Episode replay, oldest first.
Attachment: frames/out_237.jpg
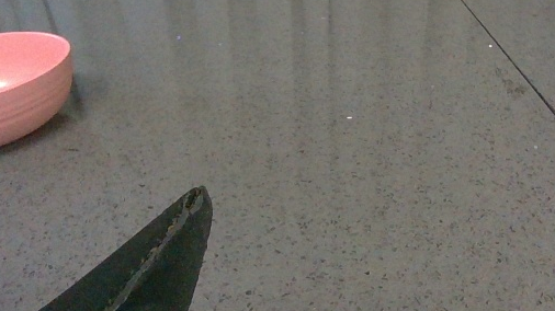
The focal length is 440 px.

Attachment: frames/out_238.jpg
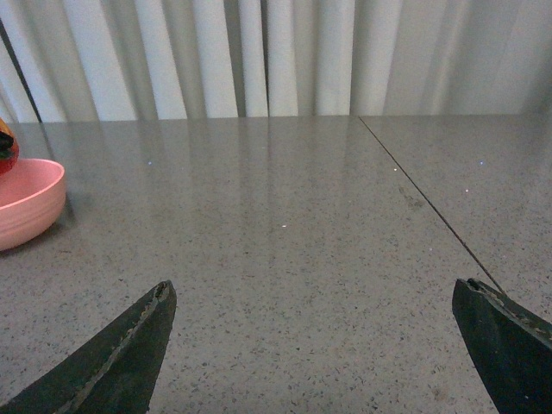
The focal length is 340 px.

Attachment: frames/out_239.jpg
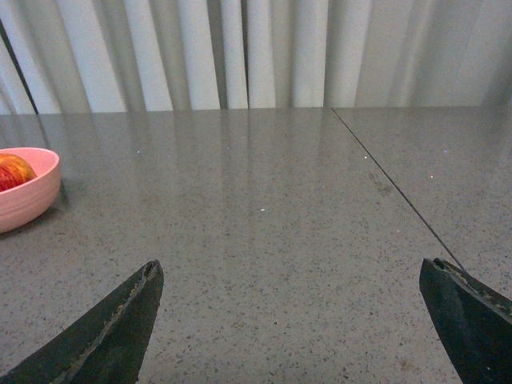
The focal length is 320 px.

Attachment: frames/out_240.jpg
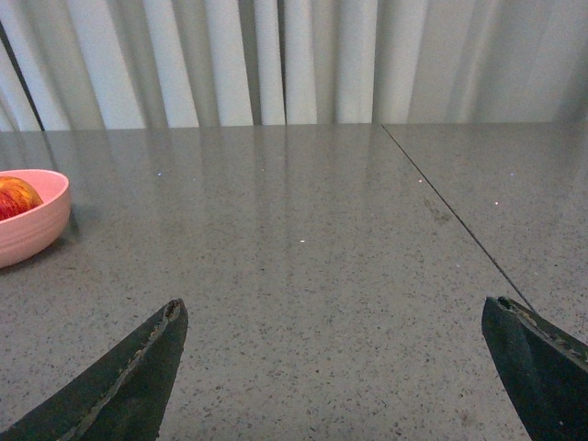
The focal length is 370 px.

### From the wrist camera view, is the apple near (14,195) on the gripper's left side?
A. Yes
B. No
A.

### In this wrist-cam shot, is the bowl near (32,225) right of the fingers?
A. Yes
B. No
B.

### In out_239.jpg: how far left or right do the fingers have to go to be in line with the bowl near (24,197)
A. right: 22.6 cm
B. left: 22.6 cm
B.

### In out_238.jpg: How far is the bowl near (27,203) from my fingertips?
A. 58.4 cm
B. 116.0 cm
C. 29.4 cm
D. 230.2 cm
C.

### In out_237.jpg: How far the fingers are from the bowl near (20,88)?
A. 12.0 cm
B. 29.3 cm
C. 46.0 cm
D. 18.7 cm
B.

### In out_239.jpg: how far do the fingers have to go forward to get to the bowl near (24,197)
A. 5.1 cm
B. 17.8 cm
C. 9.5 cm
B.

